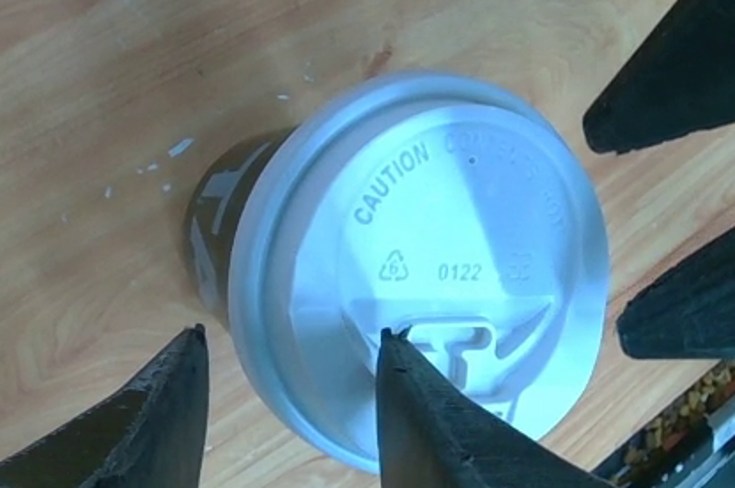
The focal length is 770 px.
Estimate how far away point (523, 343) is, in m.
0.17
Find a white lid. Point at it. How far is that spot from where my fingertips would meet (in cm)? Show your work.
Where the fingertips would meet: pixel (291, 348), depth: about 14.9 cm
White lid: pixel (424, 220), depth: about 15.3 cm
Forward = object depth - fingertip depth = 15.3 - 14.9 = 0.4 cm
Right of the fingertips: about 2.6 cm
Down from the fingertips: about -2.5 cm
Distance = sqrt(forward^2 + right^2 + down^2) = sqrt(0.4^2 + 2.6^2 + (-2.5)^2) = 3.6 cm
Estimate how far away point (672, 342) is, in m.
0.15
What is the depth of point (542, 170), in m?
0.16
